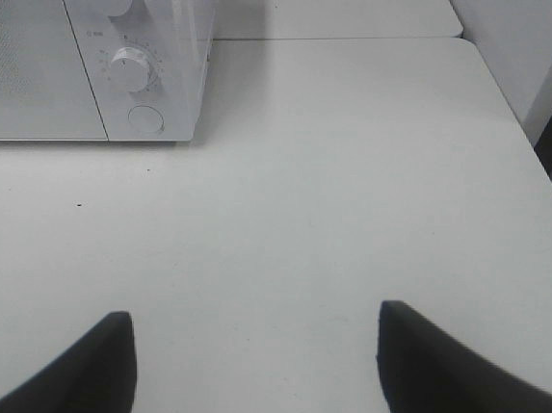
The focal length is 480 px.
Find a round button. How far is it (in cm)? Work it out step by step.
Location: (145, 119)
Edges: (129, 119), (163, 119)
Apparent span = 163 - 129 = 34 px
True span ≈ 3.4 cm
Depth = focal length * true span / apparent span = 480 * 3.4 / 34 = 48.0 cm
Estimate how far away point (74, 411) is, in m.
0.084
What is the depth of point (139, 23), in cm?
41.6
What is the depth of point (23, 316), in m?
0.408
